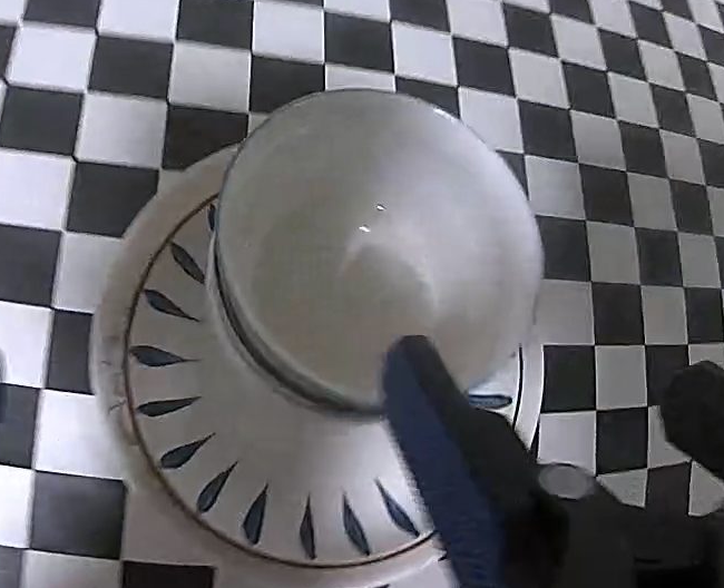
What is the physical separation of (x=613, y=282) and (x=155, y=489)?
0.295m

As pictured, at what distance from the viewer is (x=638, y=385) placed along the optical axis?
0.405m

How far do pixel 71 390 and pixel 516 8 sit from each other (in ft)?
1.208

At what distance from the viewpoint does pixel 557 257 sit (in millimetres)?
400

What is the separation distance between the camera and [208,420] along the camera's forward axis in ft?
0.936

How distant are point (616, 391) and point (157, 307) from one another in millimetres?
276

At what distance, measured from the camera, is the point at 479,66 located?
0.411m

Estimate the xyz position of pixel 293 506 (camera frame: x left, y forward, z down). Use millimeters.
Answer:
(25, 285, 92)

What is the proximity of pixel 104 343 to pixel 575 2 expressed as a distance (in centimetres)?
40.5

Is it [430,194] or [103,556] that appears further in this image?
[103,556]

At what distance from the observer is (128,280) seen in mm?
267

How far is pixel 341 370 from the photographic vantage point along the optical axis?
215 millimetres

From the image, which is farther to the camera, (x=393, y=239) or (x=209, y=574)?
(x=209, y=574)

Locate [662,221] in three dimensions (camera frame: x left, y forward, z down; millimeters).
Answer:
(-209, 440, -40)

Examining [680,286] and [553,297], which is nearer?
[553,297]

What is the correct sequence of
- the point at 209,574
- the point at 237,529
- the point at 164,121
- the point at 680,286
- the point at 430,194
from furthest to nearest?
the point at 680,286, the point at 164,121, the point at 209,574, the point at 237,529, the point at 430,194

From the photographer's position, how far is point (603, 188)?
0.426 metres

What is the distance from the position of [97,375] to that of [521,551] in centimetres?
21.6

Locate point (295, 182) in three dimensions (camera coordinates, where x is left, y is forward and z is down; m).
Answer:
(0.021, 0.221, -0.036)

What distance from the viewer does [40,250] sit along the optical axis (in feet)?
0.971

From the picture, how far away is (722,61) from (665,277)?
23.1cm

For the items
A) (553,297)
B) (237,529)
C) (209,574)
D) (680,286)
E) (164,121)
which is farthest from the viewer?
(680,286)

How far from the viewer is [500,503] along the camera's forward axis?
88 millimetres
